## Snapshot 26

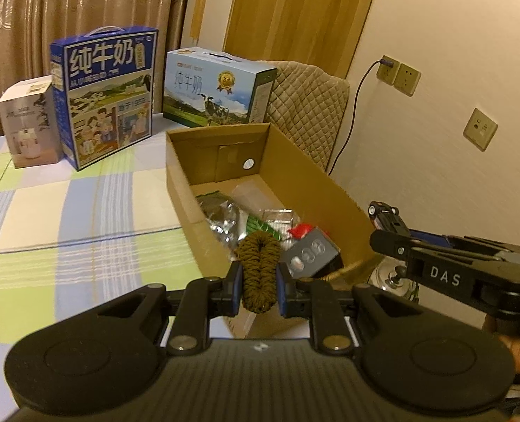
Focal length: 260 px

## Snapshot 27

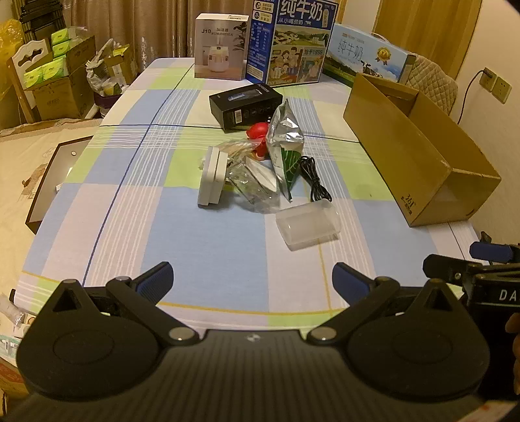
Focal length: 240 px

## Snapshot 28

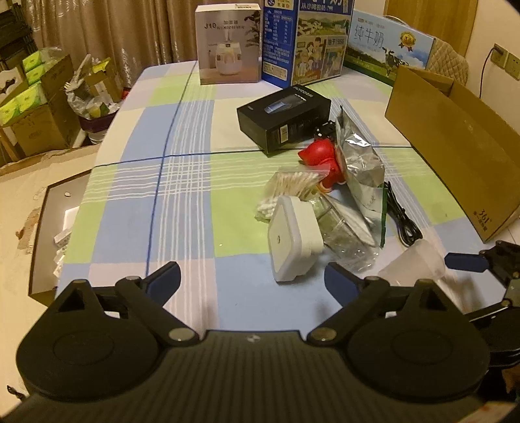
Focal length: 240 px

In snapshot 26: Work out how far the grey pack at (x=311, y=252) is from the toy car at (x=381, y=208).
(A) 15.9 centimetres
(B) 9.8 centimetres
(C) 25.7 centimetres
(B)
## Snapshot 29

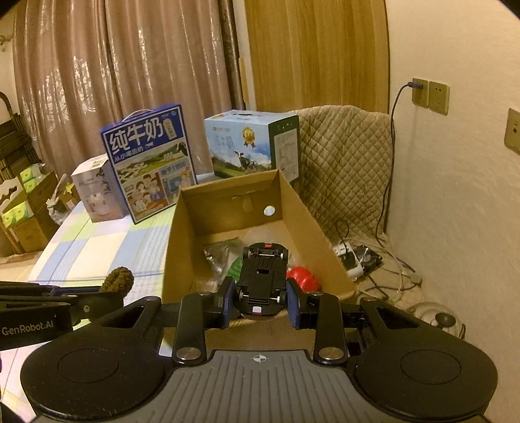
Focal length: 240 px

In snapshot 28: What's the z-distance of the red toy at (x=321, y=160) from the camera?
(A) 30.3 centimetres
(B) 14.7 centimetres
(A)
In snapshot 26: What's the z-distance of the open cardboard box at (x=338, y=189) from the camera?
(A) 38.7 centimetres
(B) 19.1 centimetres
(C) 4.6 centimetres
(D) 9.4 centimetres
(A)
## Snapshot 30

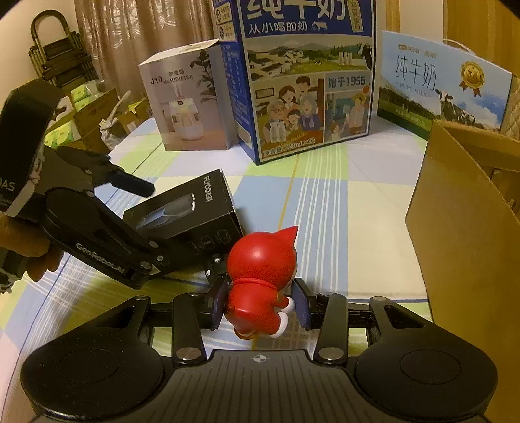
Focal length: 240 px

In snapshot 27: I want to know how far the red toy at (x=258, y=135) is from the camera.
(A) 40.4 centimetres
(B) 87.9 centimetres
(A)
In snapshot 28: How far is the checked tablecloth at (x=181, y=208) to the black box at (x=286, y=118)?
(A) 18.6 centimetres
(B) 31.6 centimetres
(A)
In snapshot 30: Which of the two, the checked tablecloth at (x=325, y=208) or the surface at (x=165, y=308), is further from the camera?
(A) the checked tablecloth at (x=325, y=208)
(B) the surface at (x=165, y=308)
(A)
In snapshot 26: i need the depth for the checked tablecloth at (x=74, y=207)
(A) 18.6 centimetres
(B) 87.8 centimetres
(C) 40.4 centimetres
(C)
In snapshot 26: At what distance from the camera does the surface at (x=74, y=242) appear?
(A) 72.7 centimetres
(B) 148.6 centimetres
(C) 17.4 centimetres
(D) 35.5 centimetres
(D)
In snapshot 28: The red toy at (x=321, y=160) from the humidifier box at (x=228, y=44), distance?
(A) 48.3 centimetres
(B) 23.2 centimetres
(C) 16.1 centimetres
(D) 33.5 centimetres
(D)
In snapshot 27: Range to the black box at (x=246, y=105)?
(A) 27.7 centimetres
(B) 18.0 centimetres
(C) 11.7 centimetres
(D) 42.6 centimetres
(D)
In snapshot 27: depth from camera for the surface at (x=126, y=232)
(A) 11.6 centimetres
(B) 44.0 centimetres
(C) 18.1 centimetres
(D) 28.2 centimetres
(D)
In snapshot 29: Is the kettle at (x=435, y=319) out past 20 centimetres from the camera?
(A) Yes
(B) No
(A)
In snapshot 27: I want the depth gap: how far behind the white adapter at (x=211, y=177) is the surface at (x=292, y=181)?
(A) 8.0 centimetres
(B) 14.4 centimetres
(A)
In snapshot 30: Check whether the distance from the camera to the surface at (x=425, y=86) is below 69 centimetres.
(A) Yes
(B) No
(A)
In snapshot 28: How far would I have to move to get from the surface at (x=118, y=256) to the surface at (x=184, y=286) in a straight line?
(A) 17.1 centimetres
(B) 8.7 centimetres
(B)
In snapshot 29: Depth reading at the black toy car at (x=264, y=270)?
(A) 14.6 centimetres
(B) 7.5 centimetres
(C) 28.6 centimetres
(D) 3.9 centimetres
(A)
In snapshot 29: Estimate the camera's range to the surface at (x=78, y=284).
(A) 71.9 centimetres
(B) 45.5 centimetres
(B)
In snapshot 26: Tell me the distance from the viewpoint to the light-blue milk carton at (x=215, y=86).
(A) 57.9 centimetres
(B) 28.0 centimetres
(A)
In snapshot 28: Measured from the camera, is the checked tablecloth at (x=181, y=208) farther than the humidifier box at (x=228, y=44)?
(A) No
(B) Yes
(A)
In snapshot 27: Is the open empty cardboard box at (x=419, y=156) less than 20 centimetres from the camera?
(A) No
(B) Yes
(A)
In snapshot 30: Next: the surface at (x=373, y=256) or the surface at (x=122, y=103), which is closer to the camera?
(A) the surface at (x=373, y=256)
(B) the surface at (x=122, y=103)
(A)
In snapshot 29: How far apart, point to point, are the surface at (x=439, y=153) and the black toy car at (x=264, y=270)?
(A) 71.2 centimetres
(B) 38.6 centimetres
(A)
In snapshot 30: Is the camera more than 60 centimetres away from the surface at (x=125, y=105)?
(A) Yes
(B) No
(A)
